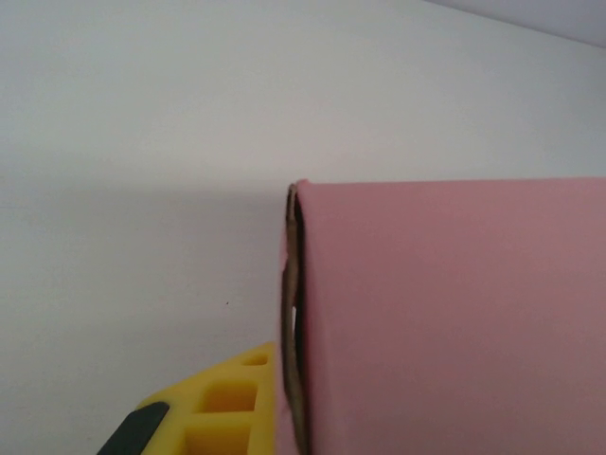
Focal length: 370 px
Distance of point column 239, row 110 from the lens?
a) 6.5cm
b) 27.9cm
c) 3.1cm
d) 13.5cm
b
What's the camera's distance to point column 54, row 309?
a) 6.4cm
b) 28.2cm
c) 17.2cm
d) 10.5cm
c
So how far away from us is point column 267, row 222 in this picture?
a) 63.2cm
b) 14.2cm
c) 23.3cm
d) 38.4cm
c
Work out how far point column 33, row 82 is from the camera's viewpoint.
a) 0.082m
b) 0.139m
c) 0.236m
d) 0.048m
c
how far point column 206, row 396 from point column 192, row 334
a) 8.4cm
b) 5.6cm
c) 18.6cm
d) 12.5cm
d
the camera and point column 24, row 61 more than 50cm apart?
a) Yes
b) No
b
